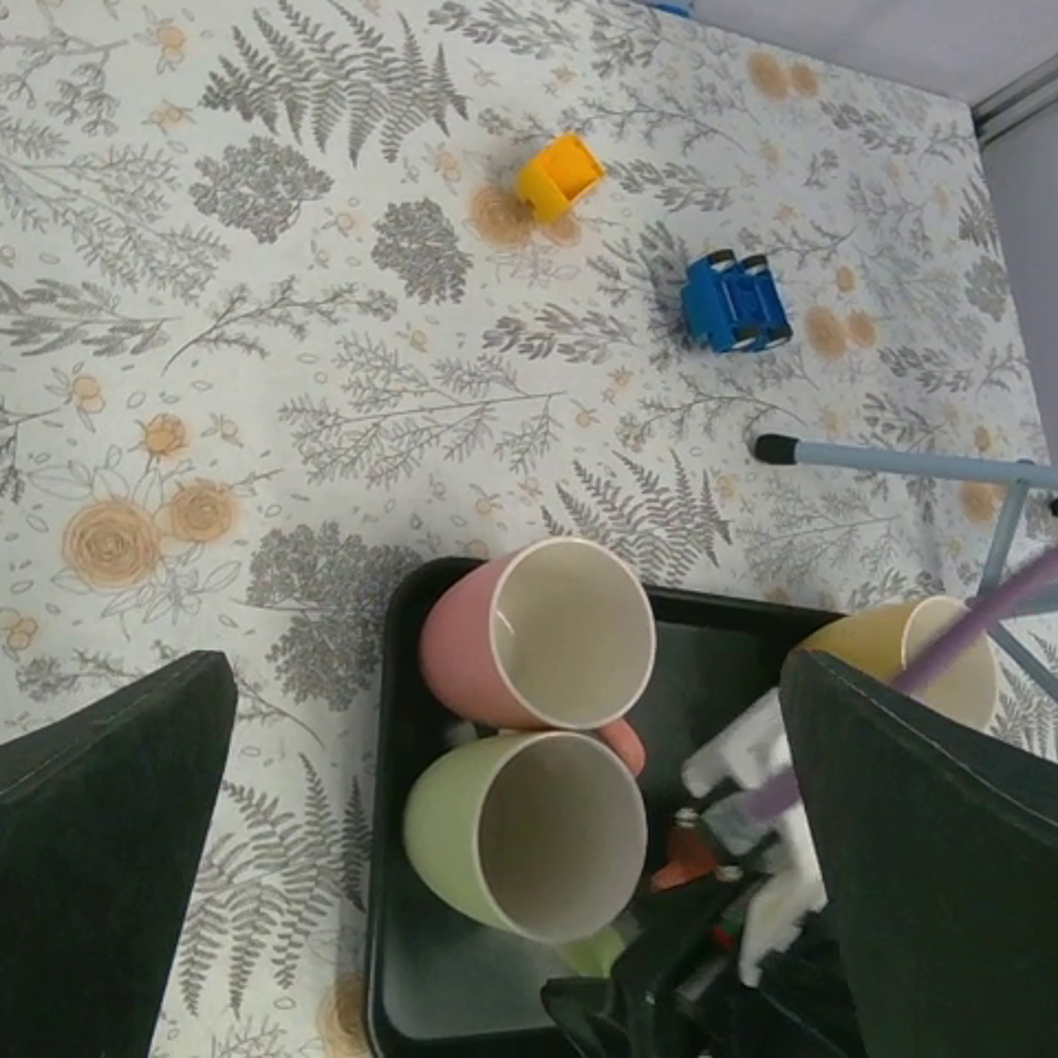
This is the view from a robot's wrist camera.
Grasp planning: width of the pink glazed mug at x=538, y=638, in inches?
Approximately 3.8 in.
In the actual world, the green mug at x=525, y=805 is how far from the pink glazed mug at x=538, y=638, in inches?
Approximately 3.1 in.
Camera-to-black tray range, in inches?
Approximately 17.6 in.
